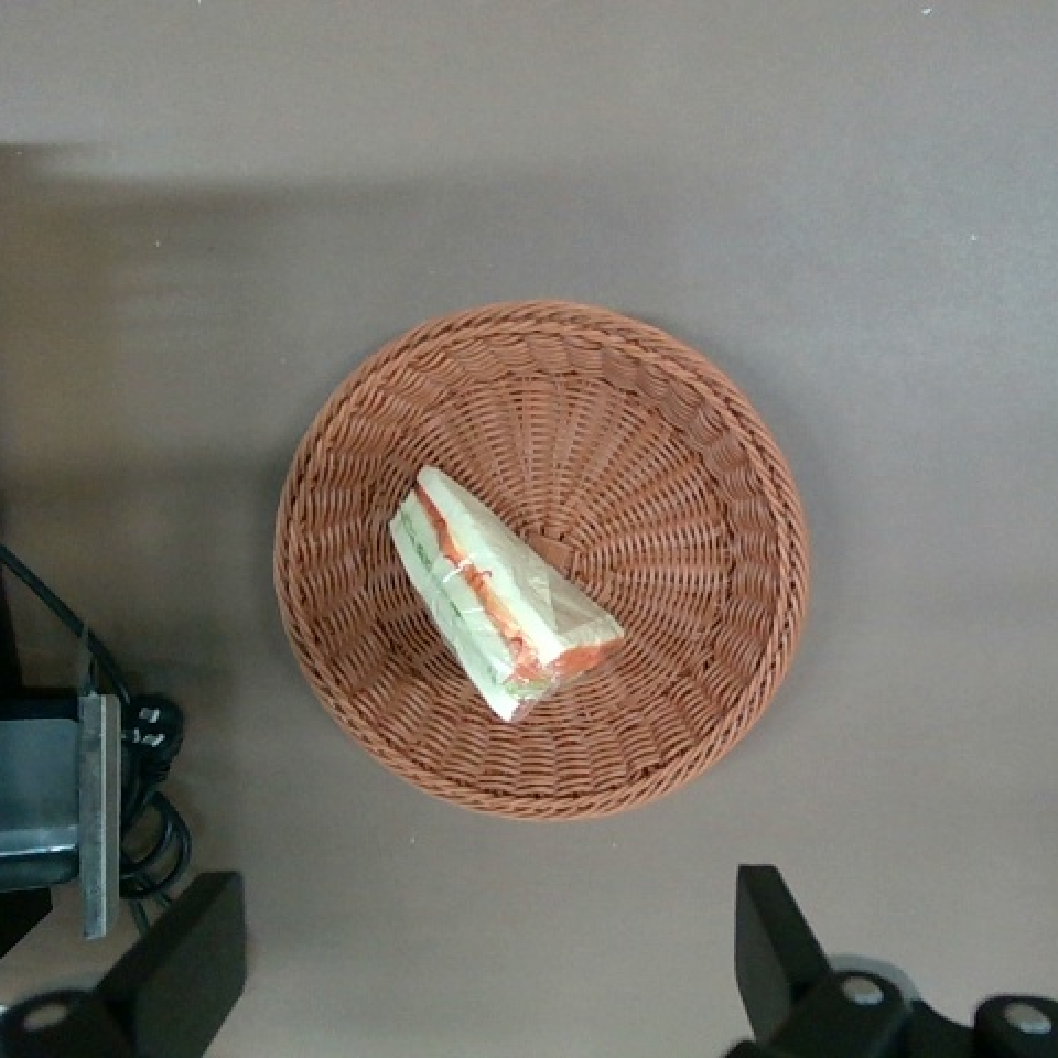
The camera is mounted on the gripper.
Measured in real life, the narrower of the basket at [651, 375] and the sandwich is the sandwich.
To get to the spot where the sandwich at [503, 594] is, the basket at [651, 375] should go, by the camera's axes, 74 millimeters to the left, 115 millimeters down and 38 millimeters back.
